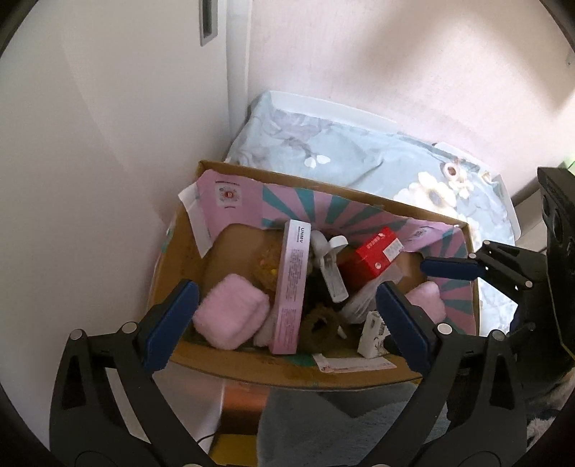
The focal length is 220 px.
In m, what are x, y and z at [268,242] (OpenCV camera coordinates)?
(-0.024, 0.007, 0.295)

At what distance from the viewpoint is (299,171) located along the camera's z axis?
0.359 meters

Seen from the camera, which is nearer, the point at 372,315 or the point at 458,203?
the point at 372,315

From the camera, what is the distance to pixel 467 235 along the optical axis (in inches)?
8.63

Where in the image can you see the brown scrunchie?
[318,328]

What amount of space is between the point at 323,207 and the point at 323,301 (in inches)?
4.17

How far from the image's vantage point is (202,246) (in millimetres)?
252

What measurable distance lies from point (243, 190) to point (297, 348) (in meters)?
0.180

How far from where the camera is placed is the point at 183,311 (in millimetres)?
89

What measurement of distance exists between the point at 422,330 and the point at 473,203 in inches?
20.93

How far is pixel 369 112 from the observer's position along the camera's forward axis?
1.211 ft

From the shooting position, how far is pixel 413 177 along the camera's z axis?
40.0 centimetres

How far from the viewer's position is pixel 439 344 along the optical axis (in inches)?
2.33

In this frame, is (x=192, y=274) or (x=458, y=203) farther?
(x=458, y=203)

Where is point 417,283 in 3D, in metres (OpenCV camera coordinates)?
(0.206, 0.073, 0.300)

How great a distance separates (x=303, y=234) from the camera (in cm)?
23.6

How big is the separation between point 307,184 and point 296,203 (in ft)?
0.100

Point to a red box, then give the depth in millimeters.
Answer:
(371, 257), 206 millimeters

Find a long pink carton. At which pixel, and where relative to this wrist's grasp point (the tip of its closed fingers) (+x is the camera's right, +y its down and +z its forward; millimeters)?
[292, 286], offset (6, 16, 91)

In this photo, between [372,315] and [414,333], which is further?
[372,315]

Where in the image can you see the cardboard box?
(287,371)

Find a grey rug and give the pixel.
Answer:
(323, 423)

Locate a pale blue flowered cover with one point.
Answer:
(359, 161)
